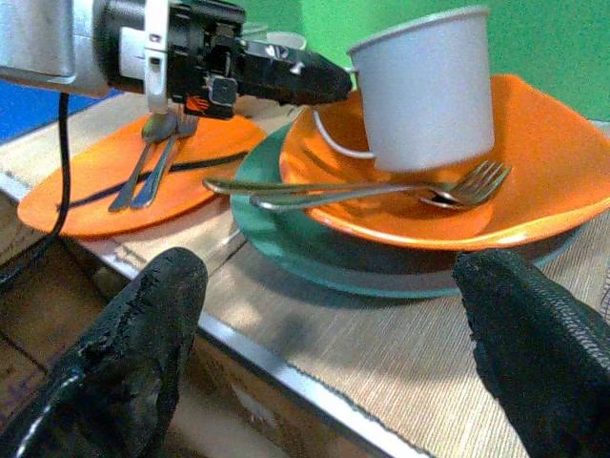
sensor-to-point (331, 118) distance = 26.8 centimeters.
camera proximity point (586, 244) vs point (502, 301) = Point (502, 301).
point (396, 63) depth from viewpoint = 20.7 centimeters.
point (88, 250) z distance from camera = 28.6 centimeters.
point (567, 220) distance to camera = 15.2 centimeters.
